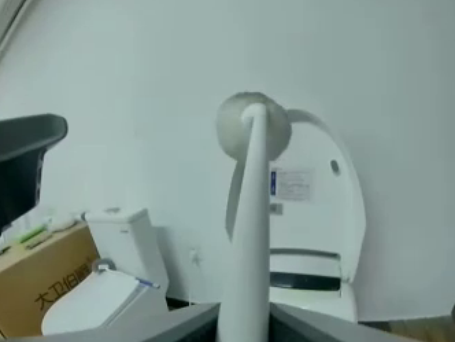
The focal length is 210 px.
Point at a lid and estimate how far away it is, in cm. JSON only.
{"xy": [318, 210], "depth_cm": 63.3}
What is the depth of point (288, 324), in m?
0.080
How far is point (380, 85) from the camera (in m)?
0.530
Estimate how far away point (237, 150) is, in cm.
25.6
